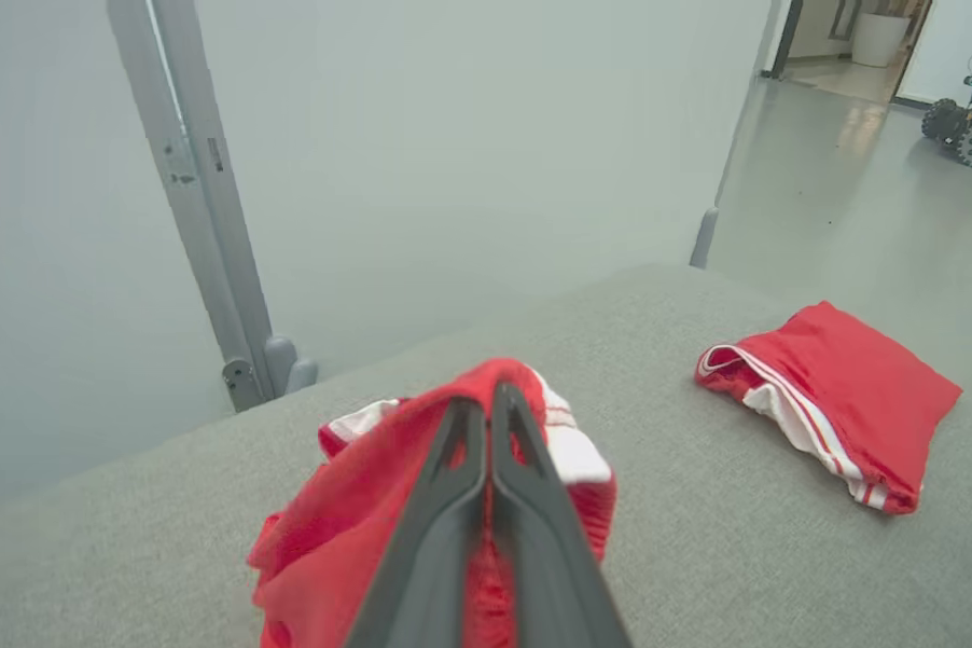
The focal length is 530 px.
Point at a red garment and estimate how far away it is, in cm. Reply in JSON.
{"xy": [820, 373], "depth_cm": 42.1}
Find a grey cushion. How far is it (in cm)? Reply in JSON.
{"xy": [868, 643], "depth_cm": 28.1}
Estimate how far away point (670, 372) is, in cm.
45.9
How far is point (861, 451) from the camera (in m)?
0.35
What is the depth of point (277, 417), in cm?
41.7
